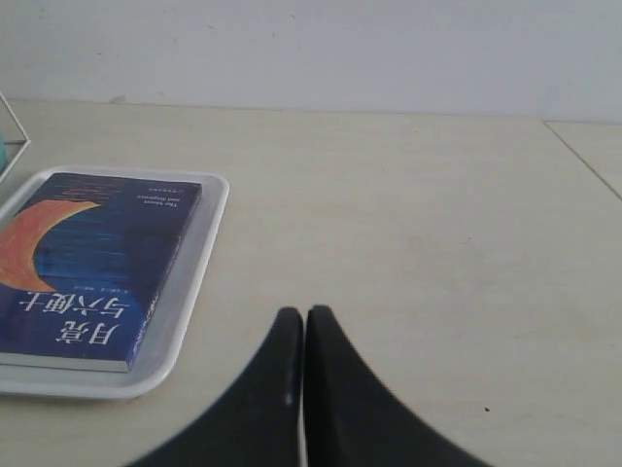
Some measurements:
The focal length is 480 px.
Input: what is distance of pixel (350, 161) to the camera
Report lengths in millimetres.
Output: 557
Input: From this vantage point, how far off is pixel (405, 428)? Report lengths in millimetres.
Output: 69
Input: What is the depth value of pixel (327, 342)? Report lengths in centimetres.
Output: 9.6
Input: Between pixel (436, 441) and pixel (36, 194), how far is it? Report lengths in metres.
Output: 0.469
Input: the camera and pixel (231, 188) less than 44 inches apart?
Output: Yes.
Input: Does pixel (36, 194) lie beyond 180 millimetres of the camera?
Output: Yes.
